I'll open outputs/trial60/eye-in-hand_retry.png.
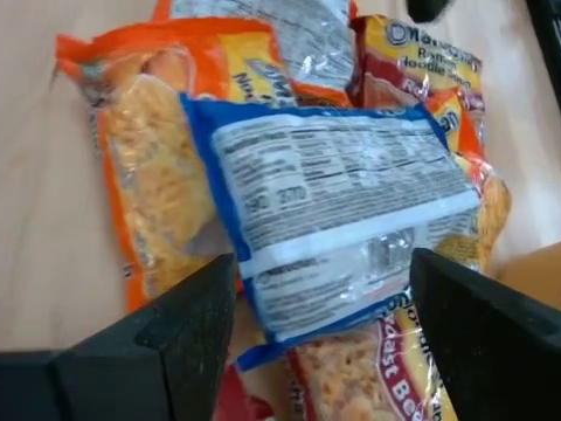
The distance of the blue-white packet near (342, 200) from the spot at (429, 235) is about 51 mm.
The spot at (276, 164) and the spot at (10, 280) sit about 124 mm from each other.
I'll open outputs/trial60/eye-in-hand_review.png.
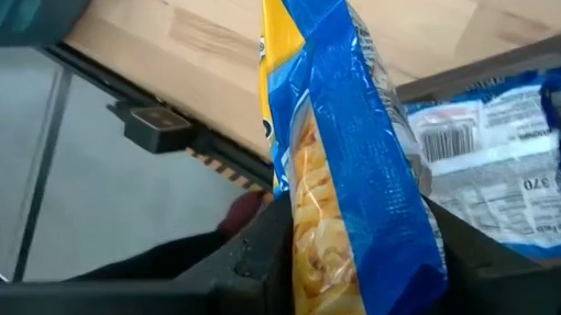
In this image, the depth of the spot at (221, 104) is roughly 363 mm.
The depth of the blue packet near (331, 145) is 75 mm.
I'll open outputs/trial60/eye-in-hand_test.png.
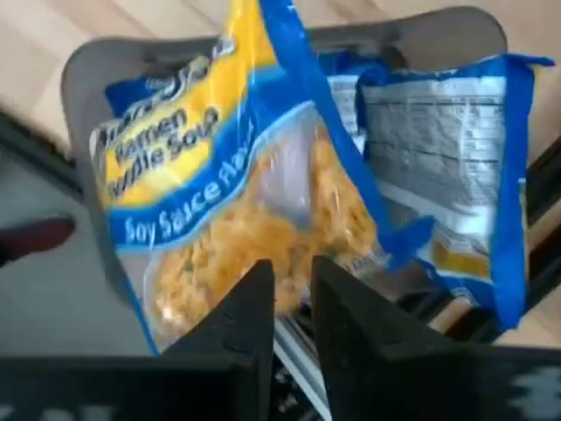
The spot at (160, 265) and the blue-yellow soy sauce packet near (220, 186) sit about 38 mm from each other.
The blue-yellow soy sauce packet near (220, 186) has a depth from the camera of 123 mm.
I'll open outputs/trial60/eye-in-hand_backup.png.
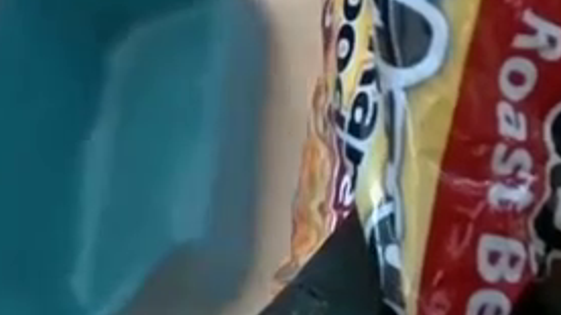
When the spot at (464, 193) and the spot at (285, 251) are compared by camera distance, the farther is the spot at (285, 251).
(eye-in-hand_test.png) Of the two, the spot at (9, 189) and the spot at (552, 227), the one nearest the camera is the spot at (552, 227).
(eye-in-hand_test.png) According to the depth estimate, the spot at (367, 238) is 117 mm from the camera.
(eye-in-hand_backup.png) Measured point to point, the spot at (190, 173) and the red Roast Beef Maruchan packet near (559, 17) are 304 mm apart.
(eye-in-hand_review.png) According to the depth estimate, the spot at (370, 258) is 66 mm from the camera.
